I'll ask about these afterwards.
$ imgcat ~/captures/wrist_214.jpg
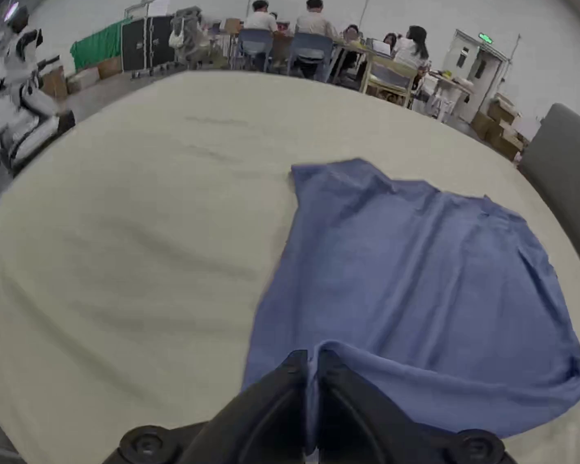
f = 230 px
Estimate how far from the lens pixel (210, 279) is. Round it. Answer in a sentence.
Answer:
Its depth is about 25 cm.
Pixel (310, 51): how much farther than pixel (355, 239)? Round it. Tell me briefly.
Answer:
Close to 192 cm.
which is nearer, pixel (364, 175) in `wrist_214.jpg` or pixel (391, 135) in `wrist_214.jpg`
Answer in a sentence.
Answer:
The nearer one is pixel (364, 175) in `wrist_214.jpg`.
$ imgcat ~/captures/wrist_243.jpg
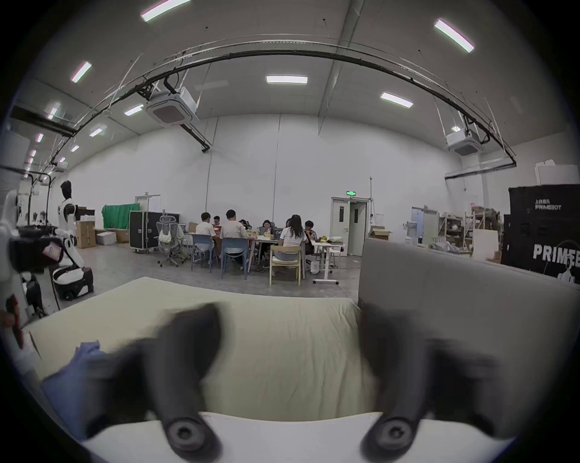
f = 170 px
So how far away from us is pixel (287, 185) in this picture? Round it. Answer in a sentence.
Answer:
Pixel (287, 185) sits about 603 cm away.
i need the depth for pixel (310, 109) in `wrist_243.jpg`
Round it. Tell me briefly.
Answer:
Approximately 551 cm.
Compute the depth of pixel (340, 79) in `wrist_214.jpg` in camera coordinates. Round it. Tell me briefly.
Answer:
355 cm or so.
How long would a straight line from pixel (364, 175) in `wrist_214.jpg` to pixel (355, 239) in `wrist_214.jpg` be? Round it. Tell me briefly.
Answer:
Somewhere around 15 cm.
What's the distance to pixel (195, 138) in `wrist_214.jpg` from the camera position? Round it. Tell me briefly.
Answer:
Approximately 47 cm.
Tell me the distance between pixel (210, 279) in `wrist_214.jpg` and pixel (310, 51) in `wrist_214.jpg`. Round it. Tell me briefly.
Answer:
Estimated: 296 cm.
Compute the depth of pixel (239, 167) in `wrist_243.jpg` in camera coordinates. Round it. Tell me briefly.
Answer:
595 cm, roughly.
